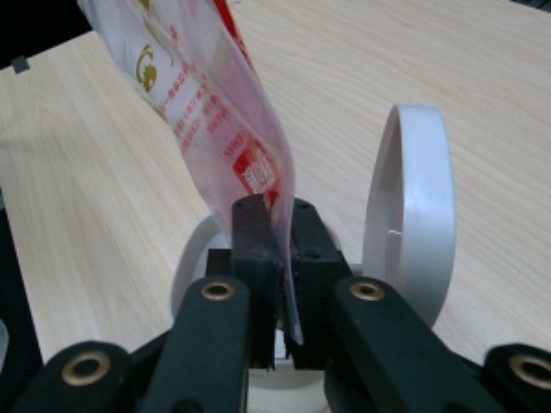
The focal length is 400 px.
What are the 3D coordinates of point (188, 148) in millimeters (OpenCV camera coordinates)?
(-35, -23, 156)

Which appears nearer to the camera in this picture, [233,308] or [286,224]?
[233,308]

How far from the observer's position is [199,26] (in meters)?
0.10

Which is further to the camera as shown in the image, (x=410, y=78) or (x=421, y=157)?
(x=410, y=78)

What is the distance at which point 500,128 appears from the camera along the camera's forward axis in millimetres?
364

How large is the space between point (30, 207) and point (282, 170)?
357mm

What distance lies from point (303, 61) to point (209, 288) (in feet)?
1.41

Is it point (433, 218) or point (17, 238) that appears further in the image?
point (17, 238)

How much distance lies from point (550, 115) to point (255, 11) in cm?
37.3

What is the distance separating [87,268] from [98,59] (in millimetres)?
335

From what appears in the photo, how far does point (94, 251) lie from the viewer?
321 millimetres

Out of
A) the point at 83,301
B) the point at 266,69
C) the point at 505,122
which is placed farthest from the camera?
the point at 266,69

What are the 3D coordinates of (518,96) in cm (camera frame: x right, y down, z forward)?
(22.0, -10.0, 38.6)

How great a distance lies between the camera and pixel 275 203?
0.318ft

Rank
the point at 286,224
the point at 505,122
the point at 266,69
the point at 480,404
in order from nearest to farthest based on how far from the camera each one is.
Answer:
the point at 480,404, the point at 286,224, the point at 505,122, the point at 266,69

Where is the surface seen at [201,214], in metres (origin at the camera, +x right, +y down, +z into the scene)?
(-0.063, 0.007, 0.336)

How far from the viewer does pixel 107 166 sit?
1.262 feet

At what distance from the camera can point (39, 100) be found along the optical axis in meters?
0.47

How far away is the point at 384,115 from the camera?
39.0 cm

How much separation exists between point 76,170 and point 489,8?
1.633ft

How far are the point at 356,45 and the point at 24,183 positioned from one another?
1.288 ft

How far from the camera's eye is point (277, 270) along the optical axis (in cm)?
8.0

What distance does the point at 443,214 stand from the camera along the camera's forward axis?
97 millimetres
